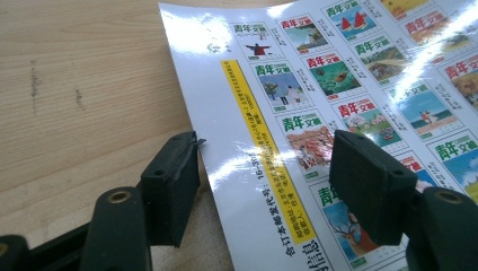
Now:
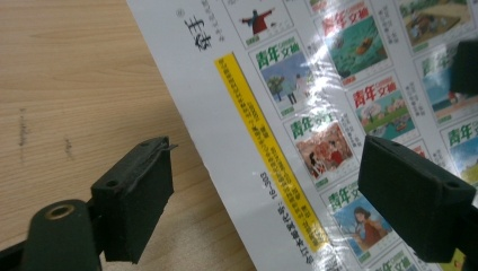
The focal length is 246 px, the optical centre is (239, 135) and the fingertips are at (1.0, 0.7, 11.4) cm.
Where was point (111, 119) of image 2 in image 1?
[120, 69]
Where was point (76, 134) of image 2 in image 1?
[86, 85]
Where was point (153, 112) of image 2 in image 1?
[164, 62]
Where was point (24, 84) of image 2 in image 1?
[33, 36]
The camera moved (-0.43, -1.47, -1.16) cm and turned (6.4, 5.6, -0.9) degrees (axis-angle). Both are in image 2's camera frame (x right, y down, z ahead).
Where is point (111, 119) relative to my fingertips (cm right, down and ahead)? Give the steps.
Match in image 1: (120, 69)
Lens distortion: small
Without the rotation = (120, 69) rotated by (-6.4, -5.6, 0.9) degrees = (93, 93)
Shift in y = 93 - 119 = -26 px
Pixels from centre = 93 - 135 = -42 px
Depth = (focal length · move down - pixels from centre · move ahead) / shift = (246 · (-1.47) - (-42) · (-1.16)) / (-26) = (-361.62 - 48.72) / (-26) = -410.34 / (-26) = 15.8 cm
Right of the camera = (x - centre x) · depth / focal length = (111 - 239) · 15.8 / 246 = -8.2 cm
Down from the camera = (y - centre y) · depth / focal length = (119 - 135) · 15.8 / 246 = -1.0 cm
Offset = (right, down, depth) - fingertips = (-8.2, -1.0, 15.8) - (1.0, 0.7, 11.4) = (-9.2, -1.7, 4.4) cm
Would closing now pinch that exact spot? no
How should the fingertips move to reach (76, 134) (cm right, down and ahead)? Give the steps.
Match in image 1: (86, 85)
Lens distortion: small
Without the rotation = (86, 85) rotated by (-6.4, -5.6, 0.9) degrees = (54, 108)
Shift in y = 108 - 134 = -26 px
Pixels from centre = 108 - 135 = -27 px
Depth = (focal length · move down - pixels from centre · move ahead) / shift = (246 · (-1.47) - (-27) · (-1.16)) / (-26) = (-361.62 - 31.32) / (-26) = -392.94 / (-26) = 15.1 cm
Right of the camera = (x - centre x) · depth / focal length = (76 - 239) · 15.1 / 246 = -10.0 cm
Down from the camera = (y - centre y) · depth / focal length = (134 - 135) · 15.1 / 246 = -0.1 cm
Offset = (right, down, depth) - fingertips = (-10.0, -0.1, 15.1) - (1.0, 0.7, 11.4) = (-11.0, -0.8, 3.7) cm
Would closing now pinch that exact spot? no
